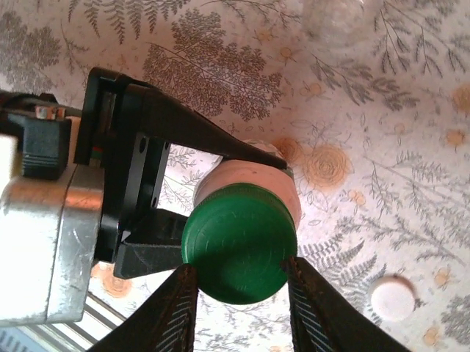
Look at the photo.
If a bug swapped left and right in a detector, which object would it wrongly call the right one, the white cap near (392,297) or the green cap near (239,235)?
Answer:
the green cap
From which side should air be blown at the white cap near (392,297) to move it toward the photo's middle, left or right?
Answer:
right
